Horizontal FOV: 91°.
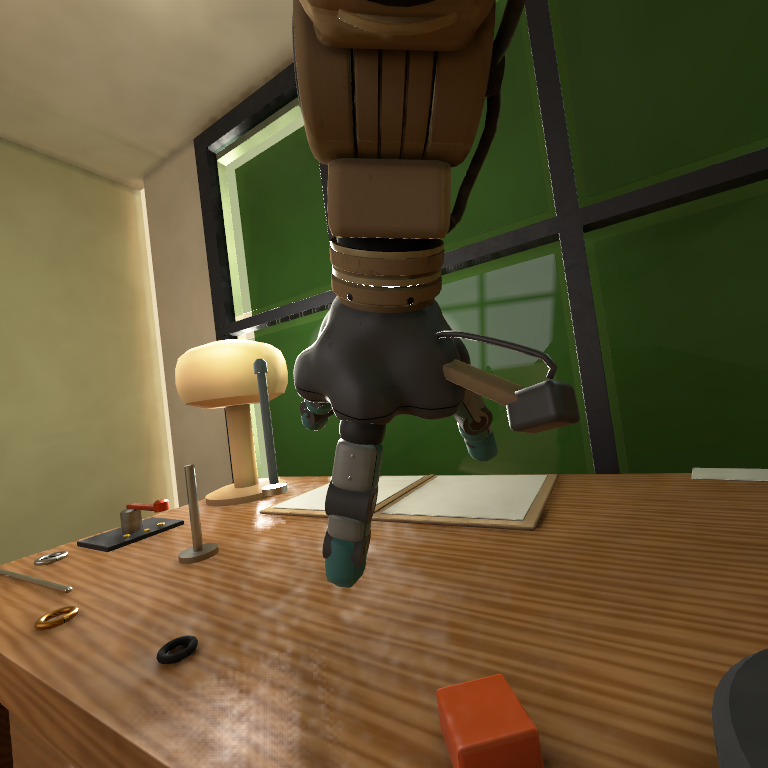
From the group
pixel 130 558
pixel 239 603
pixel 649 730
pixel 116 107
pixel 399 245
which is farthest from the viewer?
pixel 116 107

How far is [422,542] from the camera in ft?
1.957

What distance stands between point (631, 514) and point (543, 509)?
0.130 metres

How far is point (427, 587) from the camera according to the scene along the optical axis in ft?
1.499

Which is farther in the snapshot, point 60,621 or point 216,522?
point 216,522

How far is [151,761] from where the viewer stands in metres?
0.270

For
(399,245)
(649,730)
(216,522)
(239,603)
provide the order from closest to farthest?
1. (399,245)
2. (649,730)
3. (239,603)
4. (216,522)

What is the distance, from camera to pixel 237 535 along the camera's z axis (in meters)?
0.754

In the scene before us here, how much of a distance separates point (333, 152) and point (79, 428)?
252.7cm

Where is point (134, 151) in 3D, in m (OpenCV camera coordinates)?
(-1.421, -1.324, 2.153)

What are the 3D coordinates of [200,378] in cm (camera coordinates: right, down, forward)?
(-48.2, -1.4, 99.2)

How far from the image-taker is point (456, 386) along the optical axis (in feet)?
0.650

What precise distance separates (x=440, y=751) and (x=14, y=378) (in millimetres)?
2470

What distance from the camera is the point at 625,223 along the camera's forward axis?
1.192 metres

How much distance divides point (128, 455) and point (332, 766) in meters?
2.495

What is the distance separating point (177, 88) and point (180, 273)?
89.2 centimetres

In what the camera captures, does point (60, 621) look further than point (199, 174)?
No

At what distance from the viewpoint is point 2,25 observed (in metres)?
1.423

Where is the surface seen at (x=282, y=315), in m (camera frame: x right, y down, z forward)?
(-0.444, -0.299, 1.653)

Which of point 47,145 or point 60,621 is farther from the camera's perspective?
point 47,145

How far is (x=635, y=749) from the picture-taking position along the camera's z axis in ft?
0.761

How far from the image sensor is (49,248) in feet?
6.718

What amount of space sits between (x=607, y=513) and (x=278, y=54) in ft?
7.072
